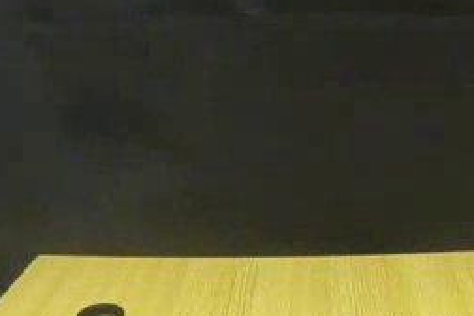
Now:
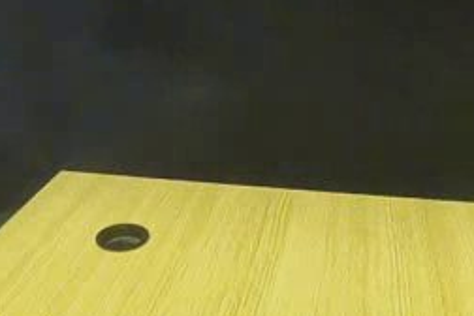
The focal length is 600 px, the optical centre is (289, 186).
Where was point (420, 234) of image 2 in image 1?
[379, 289]
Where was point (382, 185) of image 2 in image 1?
[339, 245]
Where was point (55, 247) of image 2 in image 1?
out of view
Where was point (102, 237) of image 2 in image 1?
out of view
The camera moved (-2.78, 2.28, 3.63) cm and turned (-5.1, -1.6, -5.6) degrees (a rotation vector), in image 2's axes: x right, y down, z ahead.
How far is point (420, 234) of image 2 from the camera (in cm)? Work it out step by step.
Match in image 1: (379, 289)
Lens distortion: too large to triangulate
Depth ≈ 57.6 cm
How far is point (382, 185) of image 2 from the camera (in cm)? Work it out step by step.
Match in image 1: (339, 245)
Lens distortion: too large to triangulate
Depth ≈ 62.0 cm
